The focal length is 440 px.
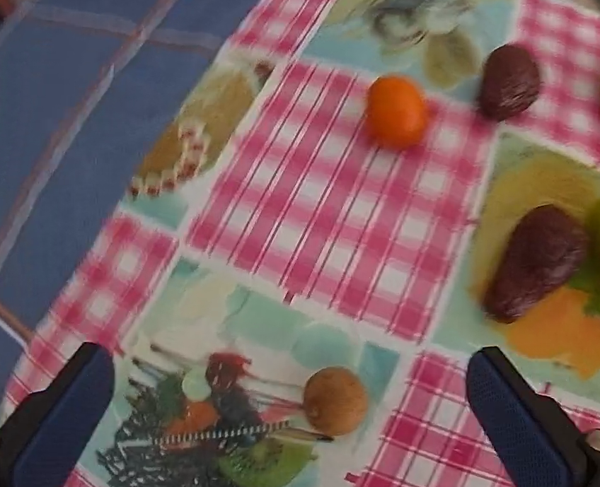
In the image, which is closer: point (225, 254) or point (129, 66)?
point (225, 254)

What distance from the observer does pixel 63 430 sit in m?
0.077

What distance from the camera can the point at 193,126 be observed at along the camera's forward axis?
232 millimetres

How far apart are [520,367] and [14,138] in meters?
0.341

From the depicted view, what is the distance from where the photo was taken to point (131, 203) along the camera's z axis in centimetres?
22.1

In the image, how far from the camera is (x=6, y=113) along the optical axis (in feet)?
0.893

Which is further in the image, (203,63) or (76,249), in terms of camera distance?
(203,63)

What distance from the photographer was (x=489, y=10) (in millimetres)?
231

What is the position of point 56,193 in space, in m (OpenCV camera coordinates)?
(-0.148, -0.029, 0.233)

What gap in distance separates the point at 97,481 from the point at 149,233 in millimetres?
127

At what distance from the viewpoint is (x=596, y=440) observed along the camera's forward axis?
0.065 metres

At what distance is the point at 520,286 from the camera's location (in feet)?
0.516

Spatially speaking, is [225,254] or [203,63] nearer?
[225,254]

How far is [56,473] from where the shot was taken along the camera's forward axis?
0.072 meters

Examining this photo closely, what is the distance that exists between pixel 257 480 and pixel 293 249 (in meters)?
0.104

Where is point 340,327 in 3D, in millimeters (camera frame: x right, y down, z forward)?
(17, 36, 183)

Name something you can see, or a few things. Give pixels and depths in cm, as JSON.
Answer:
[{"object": "small brown fruit", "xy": [334, 400], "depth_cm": 15.2}]

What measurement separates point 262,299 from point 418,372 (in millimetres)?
75
